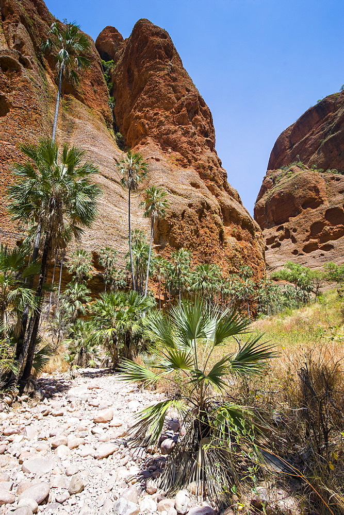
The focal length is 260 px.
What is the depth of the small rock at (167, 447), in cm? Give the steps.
Endpoints: (167, 438), (167, 454)
Real span ~ 24.5 cm
Span in pixels = 454 - 438 = 16 px
Depth = focal length * real span / span in pixels = 260 * 24.5 / 16 = 398.1 cm
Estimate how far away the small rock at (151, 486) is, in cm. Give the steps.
Endpoints: (151, 478), (151, 494)
Real span ~ 20.9 cm
Span in pixels = 494 - 478 = 16 px
Depth = focal length * real span / span in pixels = 260 * 20.9 / 16 = 339.6 cm
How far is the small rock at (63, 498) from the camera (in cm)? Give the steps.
Endpoints: (55, 500), (69, 495)
Real span ~ 19.2 cm
Span in pixels = sqrt((69 - 55)**2 + (500 - 495)**2) = 15 px
Depth = focal length * real span / span in pixels = 260 * 19.2 / 15 = 332.8 cm
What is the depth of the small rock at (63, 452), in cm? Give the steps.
Endpoints: (57, 446), (68, 457)
Real span ~ 24.9 cm
Span in pixels = sqrt((68 - 57)**2 + (457 - 446)**2) = 16 px
Depth = focal length * real span / span in pixels = 260 * 24.9 / 16 = 404.6 cm
